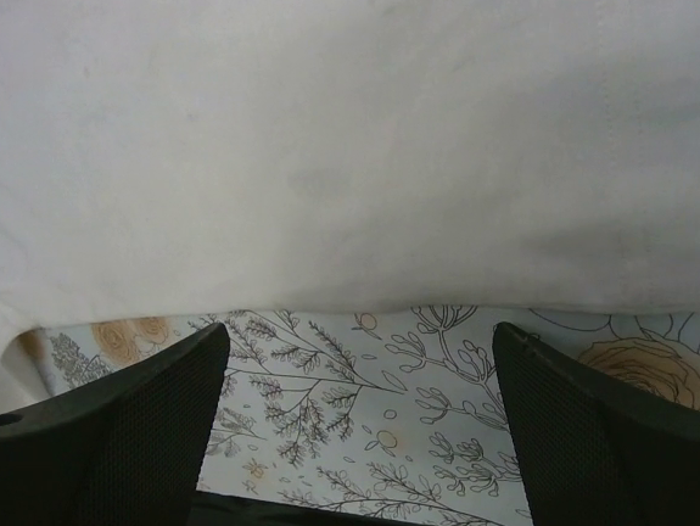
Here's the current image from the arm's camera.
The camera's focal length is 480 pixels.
The spot at column 668, row 156 appears at a camera distance of 0.112 m.
In the depth comparison of the spot at column 449, row 0 and the spot at column 60, row 292, the closer one is the spot at column 449, row 0.
The estimated depth of the spot at column 415, row 518 from the camera is 0.205 m.
The Euclidean distance from the spot at column 60, row 292 to the spot at column 152, row 150 measures 0.140 m.
Measured point to point, the spot at column 408, row 313 and the spot at column 565, row 225 are 0.060 m apart.
